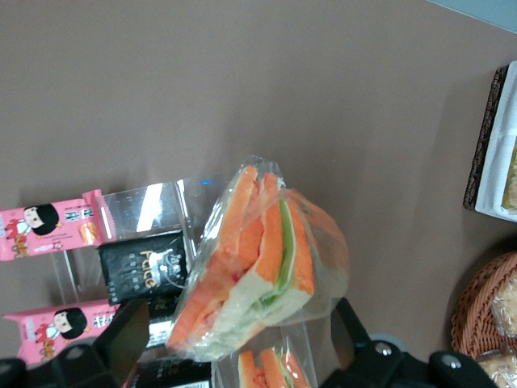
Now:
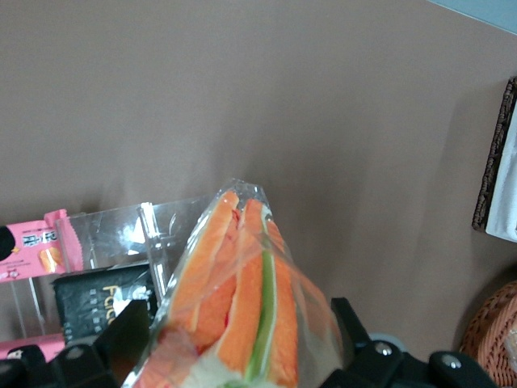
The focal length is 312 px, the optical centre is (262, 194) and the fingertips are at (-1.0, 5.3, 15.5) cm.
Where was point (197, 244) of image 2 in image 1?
[231, 202]
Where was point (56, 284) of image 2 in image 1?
[101, 249]
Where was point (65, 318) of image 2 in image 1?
[109, 277]
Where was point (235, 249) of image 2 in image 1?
[259, 205]
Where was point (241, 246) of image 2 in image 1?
[263, 204]
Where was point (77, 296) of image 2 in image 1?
[119, 259]
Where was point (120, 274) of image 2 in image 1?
[154, 241]
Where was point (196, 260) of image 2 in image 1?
[232, 211]
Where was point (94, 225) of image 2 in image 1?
[128, 200]
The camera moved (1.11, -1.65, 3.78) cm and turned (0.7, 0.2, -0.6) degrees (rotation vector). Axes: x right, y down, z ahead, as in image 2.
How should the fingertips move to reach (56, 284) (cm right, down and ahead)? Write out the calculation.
Same point in image 1: (101, 249)
Lens distortion: small
Without the rotation = (101, 249) rotated by (-0.7, -0.2, 0.6) degrees = (99, 251)
Shift in x = 99 - 56 = 43 px
Pixels from centre = 99 - 262 = -163 px
Depth = (focal length · move right - pixels from centre · move ahead) / shift = (312 · 1.11 - (-163) · 3.78) / 43 = (346.32 - (-616.14)) / 43 = 962.46 / 43 = 22.4 cm
Right of the camera = (x - centre x) · depth / focal length = (56 - 262) · 22.4 / 312 = -14.8 cm
Down from the camera = (y - centre y) · depth / focal length = (284 - 194) · 22.4 / 312 = 6.5 cm
Offset = (right, down, depth) - fingertips = (-14.8, 6.5, 22.4) - (-1.0, 5.3, 15.5) = (-13.8, 1.2, 6.9) cm
Between the fingers? no
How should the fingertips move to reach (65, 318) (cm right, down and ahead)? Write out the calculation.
Same point in image 1: (109, 277)
Lens distortion: small
Without the rotation = (109, 277) rotated by (-0.7, -0.2, 0.6) degrees = (106, 280)
Shift in x = 106 - 65 = 41 px
Pixels from centre = 106 - 262 = -156 px
Depth = (focal length · move right - pixels from centre · move ahead) / shift = (312 · 1.11 - (-156) · 3.78) / 41 = (346.32 - (-589.68)) / 41 = 936 / 41 = 22.8 cm
Right of the camera ≈ -14.6 cm
Down from the camera ≈ 9.2 cm
Offset = (right, down, depth) - fingertips = (-14.6, 9.2, 22.8) - (-1.0, 5.3, 15.5) = (-13.6, 3.9, 7.3) cm
Between the fingers? no
